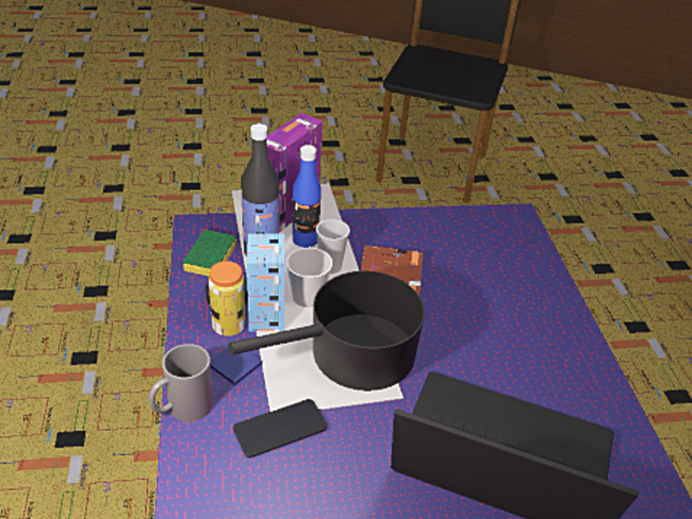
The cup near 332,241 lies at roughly 1.5 metres from the camera.
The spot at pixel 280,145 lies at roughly 1.5 metres from the camera.
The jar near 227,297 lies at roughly 1.3 metres from the camera.
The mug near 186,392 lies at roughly 1.2 metres from the camera.
